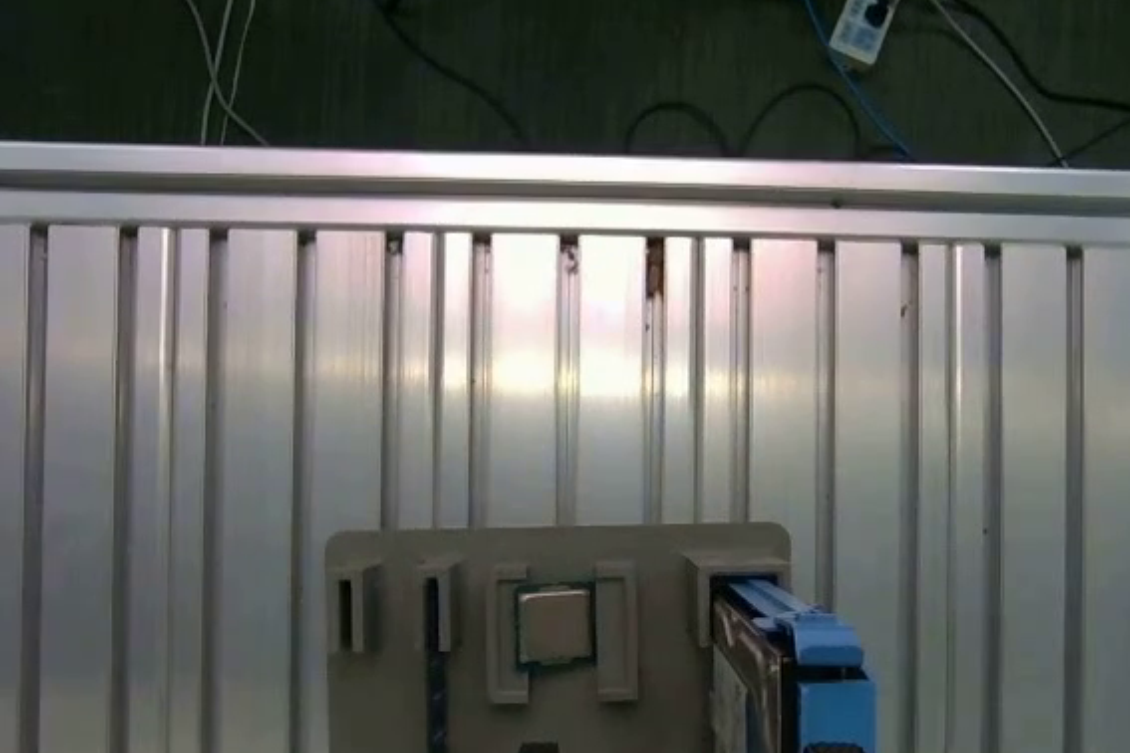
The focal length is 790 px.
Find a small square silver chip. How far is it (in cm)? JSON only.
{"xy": [557, 624], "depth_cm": 34.4}
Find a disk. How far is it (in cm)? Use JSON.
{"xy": [796, 686], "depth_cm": 20.6}
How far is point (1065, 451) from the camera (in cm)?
37.4
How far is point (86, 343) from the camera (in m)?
0.356
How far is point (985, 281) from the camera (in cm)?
37.6
